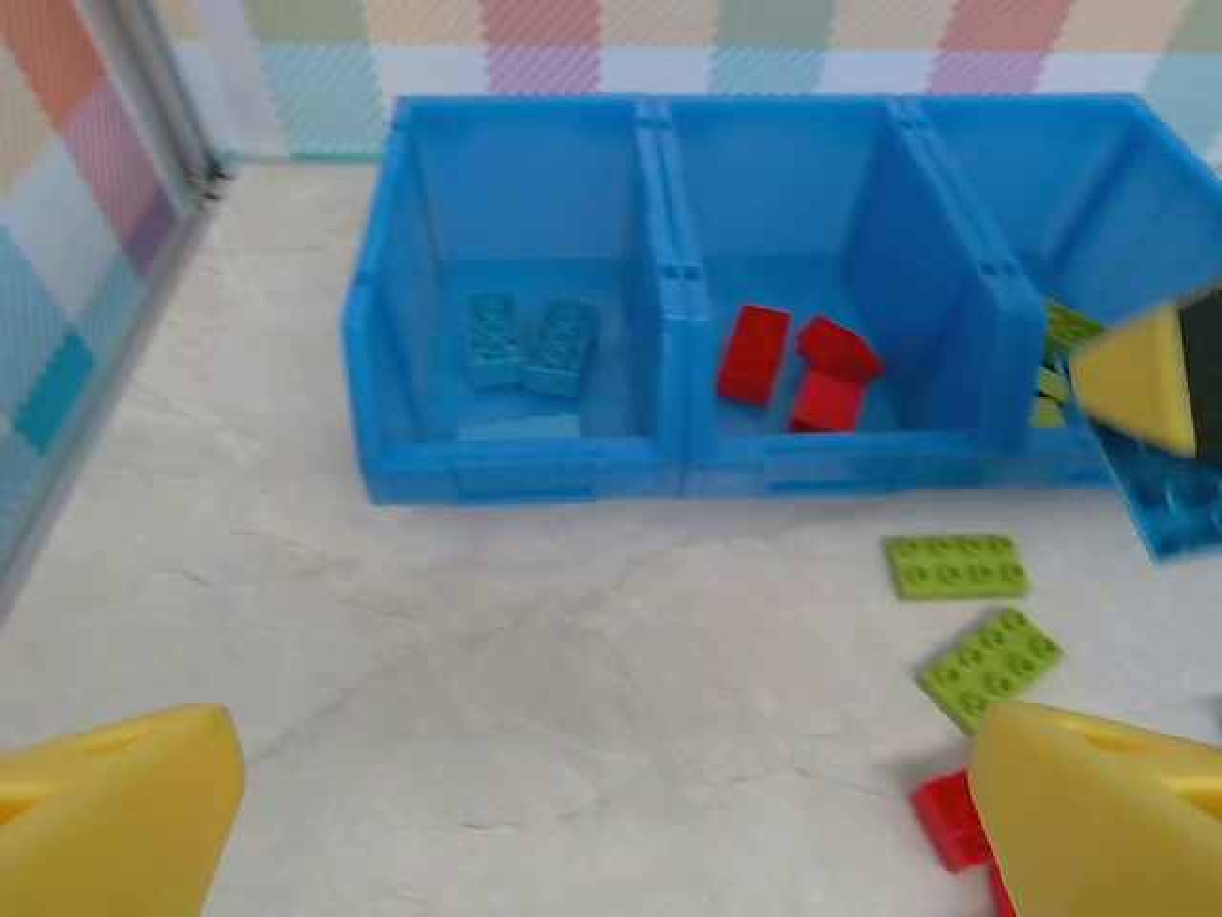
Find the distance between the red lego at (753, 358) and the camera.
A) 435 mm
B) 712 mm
A
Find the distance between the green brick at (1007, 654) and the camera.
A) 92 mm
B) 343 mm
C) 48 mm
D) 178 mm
B
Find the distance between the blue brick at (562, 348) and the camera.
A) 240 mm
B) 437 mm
B
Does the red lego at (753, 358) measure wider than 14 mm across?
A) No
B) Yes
B
